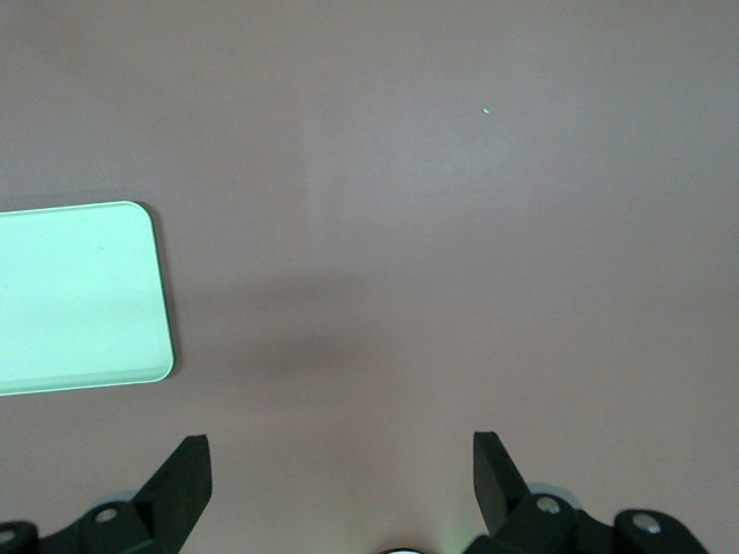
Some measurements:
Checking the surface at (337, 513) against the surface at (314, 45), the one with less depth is the surface at (314, 45).
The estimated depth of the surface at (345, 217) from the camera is 0.63 m.
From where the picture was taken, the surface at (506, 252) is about 0.64 m away.
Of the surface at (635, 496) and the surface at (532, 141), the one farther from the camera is the surface at (635, 496).
